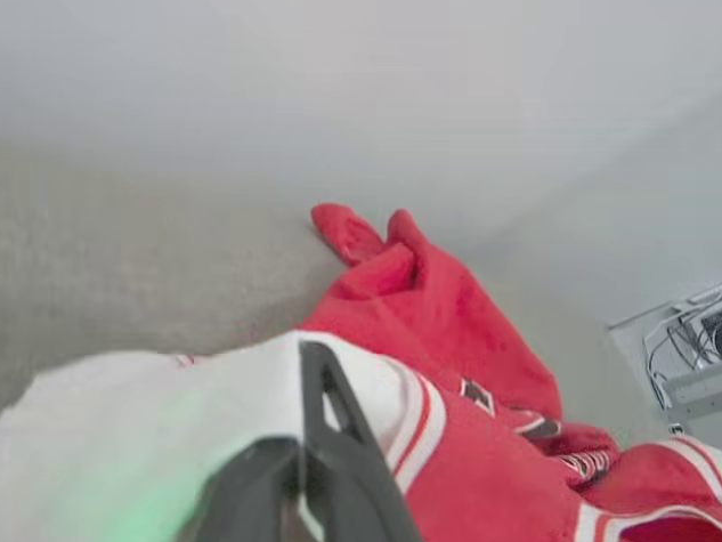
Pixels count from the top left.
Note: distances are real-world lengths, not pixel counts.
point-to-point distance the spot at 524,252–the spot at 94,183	651 mm
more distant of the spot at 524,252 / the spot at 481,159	the spot at 524,252
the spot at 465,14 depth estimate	406 mm
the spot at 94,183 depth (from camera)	259 mm
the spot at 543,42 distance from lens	454 mm
